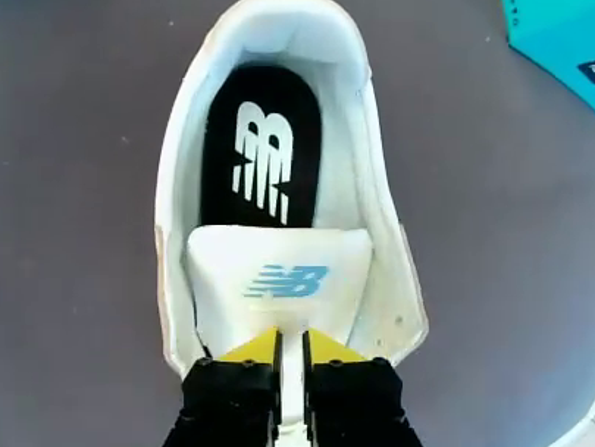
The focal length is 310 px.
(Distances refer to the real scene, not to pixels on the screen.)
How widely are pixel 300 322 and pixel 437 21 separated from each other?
0.830ft

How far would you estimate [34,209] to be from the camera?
161 mm

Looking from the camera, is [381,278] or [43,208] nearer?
[381,278]

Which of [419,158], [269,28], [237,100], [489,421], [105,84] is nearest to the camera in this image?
[269,28]

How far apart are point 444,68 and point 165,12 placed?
0.215 m

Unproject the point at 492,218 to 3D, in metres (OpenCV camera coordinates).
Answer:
(0.171, -0.004, 0.232)

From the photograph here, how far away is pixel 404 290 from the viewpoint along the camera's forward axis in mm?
100

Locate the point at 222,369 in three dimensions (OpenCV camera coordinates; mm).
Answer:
(-21, 41, 78)

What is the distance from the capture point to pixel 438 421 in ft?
0.838

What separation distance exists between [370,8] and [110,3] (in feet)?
0.643

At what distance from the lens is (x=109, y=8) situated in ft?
0.499

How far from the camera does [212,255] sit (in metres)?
0.108

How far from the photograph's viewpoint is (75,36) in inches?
5.90

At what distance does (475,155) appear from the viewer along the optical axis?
221mm

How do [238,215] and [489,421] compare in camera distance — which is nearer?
[238,215]

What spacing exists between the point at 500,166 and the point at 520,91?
3.51 inches

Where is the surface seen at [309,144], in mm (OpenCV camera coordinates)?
(6, -39, 149)

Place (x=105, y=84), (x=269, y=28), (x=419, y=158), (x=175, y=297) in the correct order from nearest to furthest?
(x=269, y=28)
(x=175, y=297)
(x=105, y=84)
(x=419, y=158)

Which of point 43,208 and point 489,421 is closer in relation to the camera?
point 43,208

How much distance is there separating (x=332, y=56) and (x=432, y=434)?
358mm

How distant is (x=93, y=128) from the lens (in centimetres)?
16.5

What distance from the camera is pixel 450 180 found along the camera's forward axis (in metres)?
0.218

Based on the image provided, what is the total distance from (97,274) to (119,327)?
0.041m
